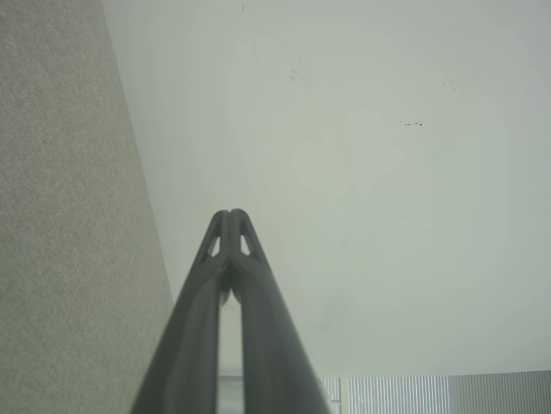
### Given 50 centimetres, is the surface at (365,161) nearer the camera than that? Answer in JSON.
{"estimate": false}

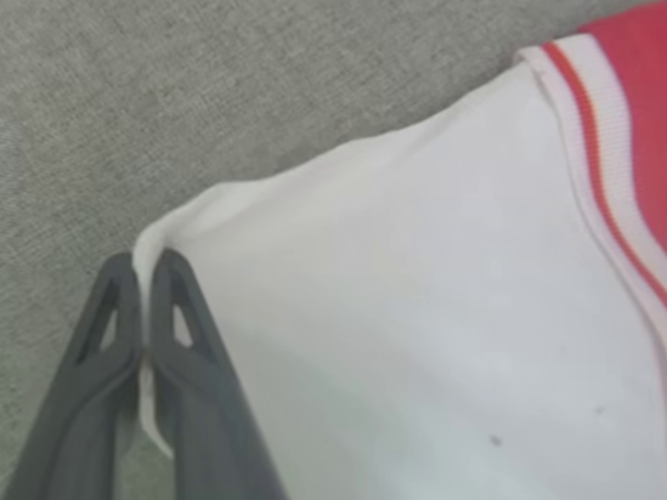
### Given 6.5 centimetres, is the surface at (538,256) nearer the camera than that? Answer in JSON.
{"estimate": false}

